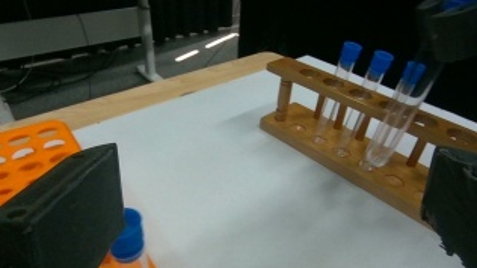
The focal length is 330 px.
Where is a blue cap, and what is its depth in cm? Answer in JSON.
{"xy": [127, 247], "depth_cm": 13.2}
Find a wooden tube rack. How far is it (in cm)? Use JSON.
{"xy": [396, 181], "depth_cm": 32.1}
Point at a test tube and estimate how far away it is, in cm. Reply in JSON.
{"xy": [350, 50], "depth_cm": 29.9}
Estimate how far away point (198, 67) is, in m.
2.06
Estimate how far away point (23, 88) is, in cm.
171.0
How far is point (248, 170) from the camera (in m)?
0.34
